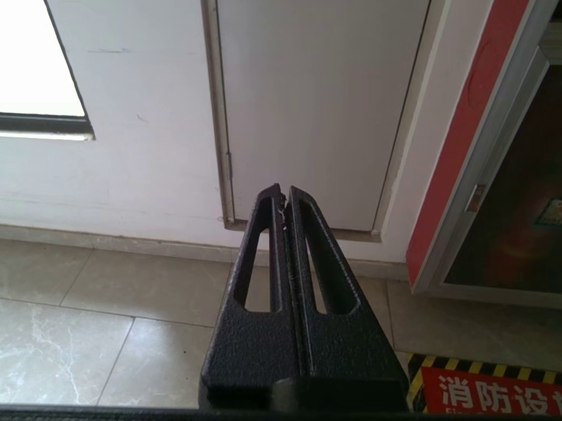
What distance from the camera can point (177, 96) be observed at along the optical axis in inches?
42.42

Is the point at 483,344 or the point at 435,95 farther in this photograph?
the point at 483,344

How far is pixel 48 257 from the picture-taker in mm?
1529

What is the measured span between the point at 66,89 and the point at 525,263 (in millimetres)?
1477

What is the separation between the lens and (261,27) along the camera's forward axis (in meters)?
0.967

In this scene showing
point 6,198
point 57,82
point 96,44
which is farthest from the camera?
point 6,198

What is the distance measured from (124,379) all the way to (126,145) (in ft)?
2.467

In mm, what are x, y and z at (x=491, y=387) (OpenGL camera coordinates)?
(631, -533, -1186)

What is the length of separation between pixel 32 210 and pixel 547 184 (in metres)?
1.719

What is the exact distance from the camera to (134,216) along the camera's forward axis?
4.690 feet

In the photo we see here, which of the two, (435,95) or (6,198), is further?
(6,198)

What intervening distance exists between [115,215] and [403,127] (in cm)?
106.8

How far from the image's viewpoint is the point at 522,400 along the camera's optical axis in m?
1.159

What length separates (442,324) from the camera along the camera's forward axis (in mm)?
1329

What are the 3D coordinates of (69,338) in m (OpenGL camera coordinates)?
(-0.736, -0.449, -1.270)

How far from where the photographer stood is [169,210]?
1389 mm

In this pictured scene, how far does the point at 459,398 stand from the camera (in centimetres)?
115.7

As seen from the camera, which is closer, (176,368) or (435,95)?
(435,95)

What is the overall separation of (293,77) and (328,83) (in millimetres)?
96

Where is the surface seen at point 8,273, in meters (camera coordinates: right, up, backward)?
(-1.110, -0.257, -1.470)

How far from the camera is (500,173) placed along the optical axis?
36.85 inches

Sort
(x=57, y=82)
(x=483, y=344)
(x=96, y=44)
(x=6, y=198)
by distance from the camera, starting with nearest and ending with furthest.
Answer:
1. (x=96, y=44)
2. (x=57, y=82)
3. (x=483, y=344)
4. (x=6, y=198)

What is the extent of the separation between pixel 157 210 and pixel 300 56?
2.484ft
